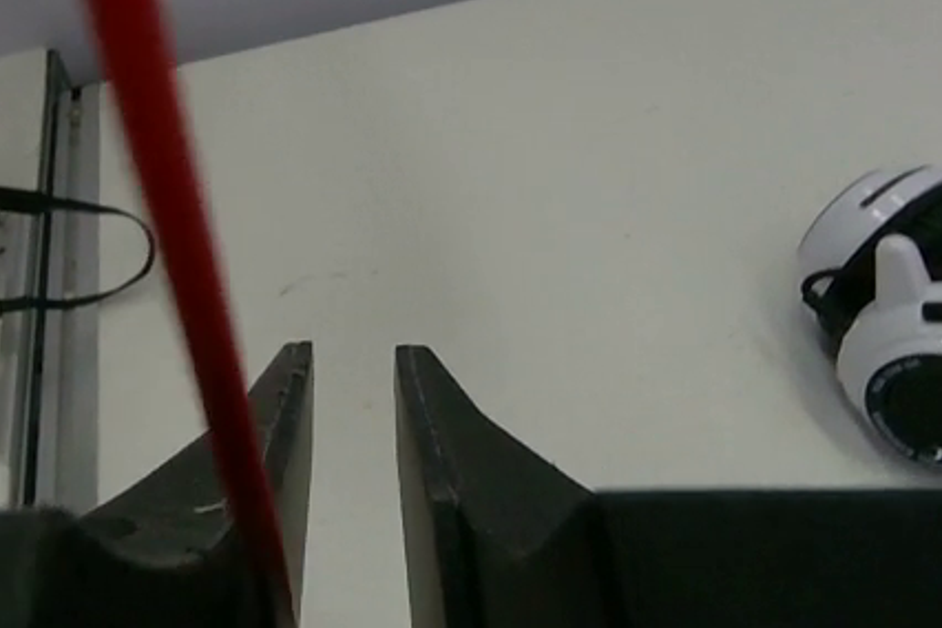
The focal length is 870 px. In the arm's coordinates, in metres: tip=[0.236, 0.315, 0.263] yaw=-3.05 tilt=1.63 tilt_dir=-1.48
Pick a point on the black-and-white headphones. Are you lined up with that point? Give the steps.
Black-and-white headphones: at (925, 299)
Spot straight below the gripper: below the image
Gap right in the image: about 0.220 m
Gap up in the image: about 0.143 m
Image right, in the arm's axes = (cos(yaw), sin(yaw)) = (cos(-3.05), sin(-3.05)) = (-0.996, -0.091)
Image up, in the arm's axes = (-sin(yaw), cos(yaw)) = (0.091, -0.996)
Move = gap right * image right + gap up * image up = 0.220 * (-0.996, -0.091) + 0.143 * (0.091, -0.996) = (-0.206, -0.162) m
New position = tip + move = (0.236, 0.315) + (-0.206, -0.162) = (0.030, 0.153) m
Length of the move = sqrt((-0.206)^2 + (-0.162)^2) = 0.262 m
Lined up (within 0.02 m)? 0.262 >= 0.02, so no
